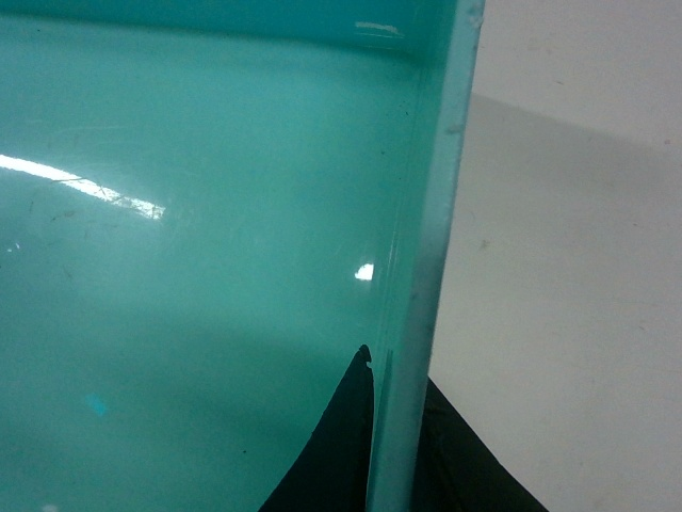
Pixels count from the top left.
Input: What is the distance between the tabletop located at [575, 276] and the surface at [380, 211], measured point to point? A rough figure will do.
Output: 0.08 metres.
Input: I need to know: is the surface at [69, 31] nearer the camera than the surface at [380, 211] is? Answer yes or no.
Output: No.
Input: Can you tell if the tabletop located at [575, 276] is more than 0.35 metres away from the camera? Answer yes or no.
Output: No.
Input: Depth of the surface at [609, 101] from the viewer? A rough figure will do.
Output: 0.17 metres.
